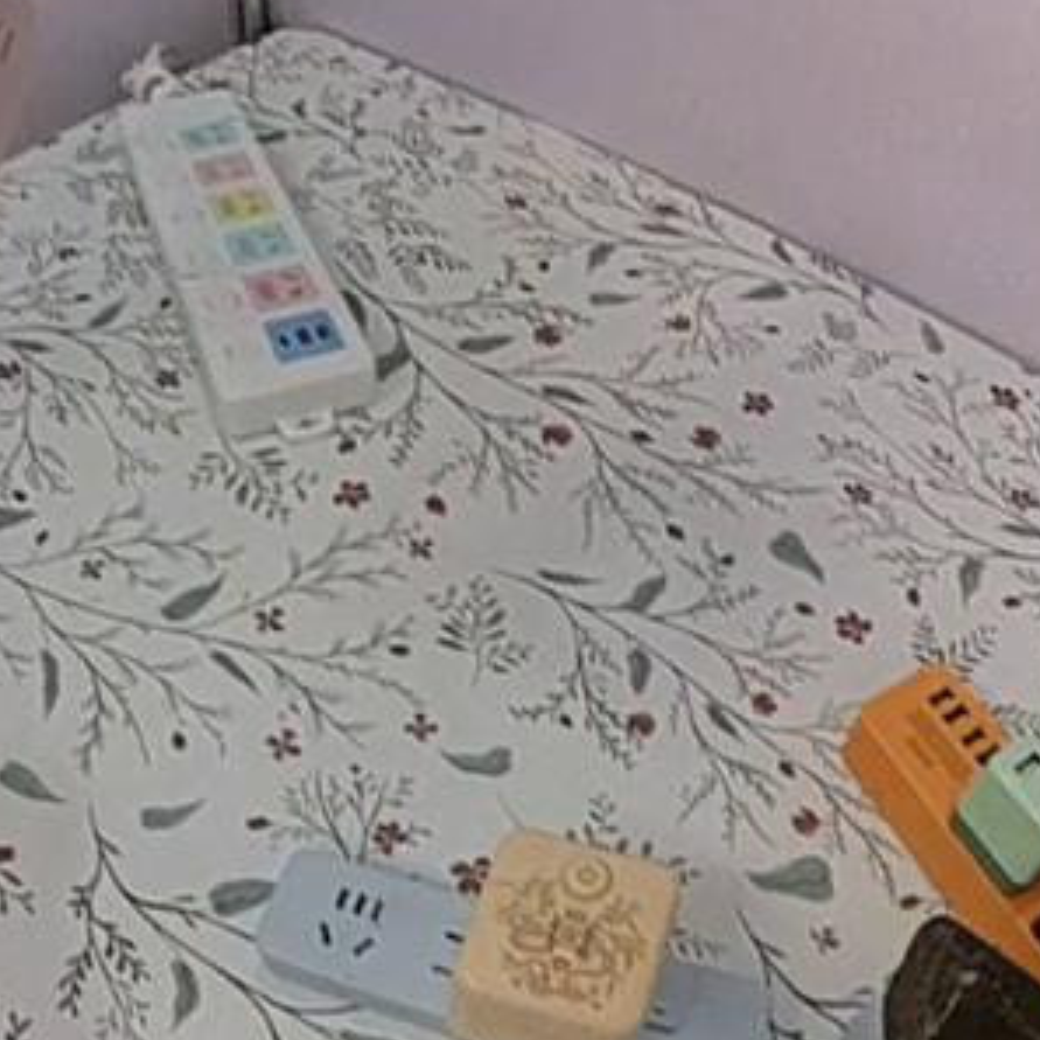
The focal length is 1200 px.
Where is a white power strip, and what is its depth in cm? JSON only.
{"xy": [281, 351], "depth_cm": 58.6}
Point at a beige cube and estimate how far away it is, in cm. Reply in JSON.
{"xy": [555, 982], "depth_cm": 30.1}
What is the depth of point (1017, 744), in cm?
35.3
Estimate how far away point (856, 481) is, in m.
0.545
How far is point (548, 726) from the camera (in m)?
0.459
